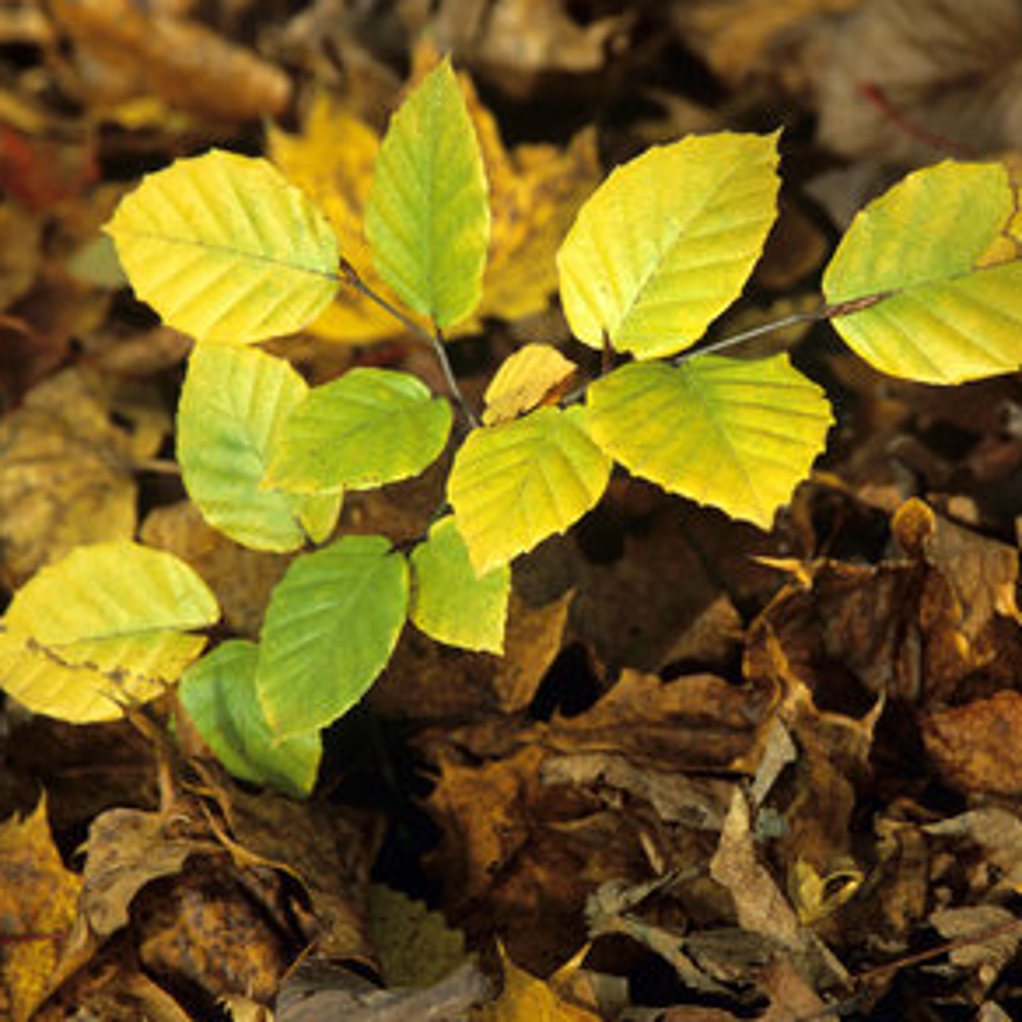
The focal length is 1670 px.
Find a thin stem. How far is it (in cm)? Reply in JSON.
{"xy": [418, 330], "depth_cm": 32.3}
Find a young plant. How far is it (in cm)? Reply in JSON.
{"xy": [533, 432], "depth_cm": 29.5}
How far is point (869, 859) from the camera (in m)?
0.322
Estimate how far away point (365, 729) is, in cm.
36.3
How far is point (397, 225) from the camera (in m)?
0.312
